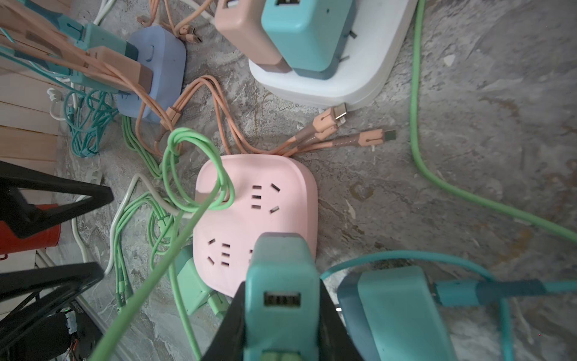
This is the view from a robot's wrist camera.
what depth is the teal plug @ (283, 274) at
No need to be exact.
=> 7 cm.
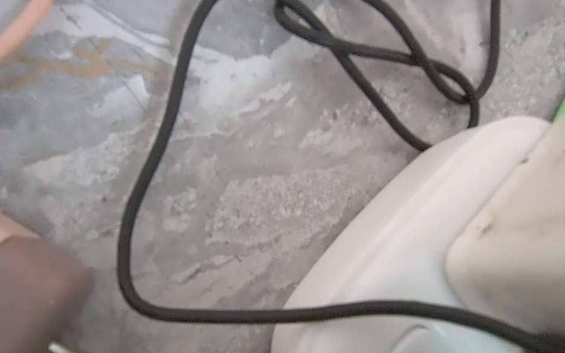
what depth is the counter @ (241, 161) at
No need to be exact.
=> 11 cm.
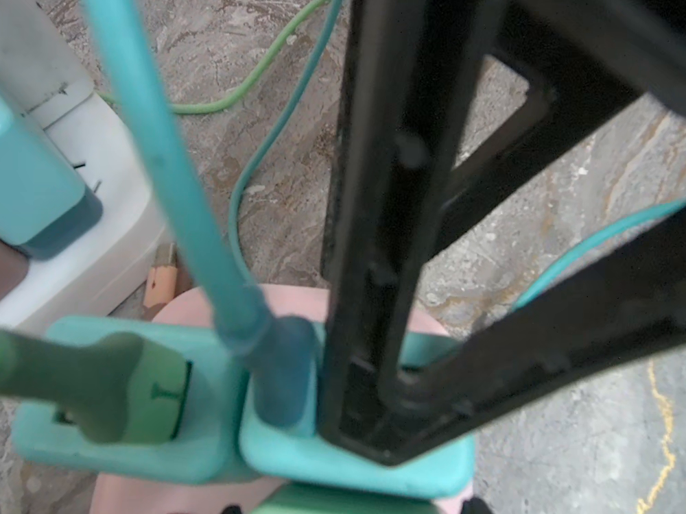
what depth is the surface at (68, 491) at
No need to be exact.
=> 15 cm.
